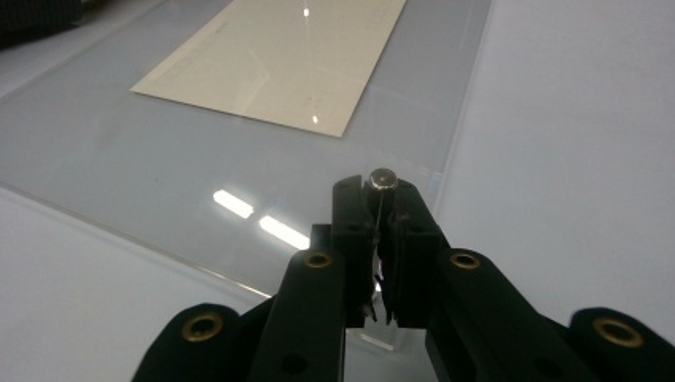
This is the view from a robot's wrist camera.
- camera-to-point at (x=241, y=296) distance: 13 centimeters
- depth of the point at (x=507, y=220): 15 centimeters
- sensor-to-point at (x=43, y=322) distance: 13 centimeters
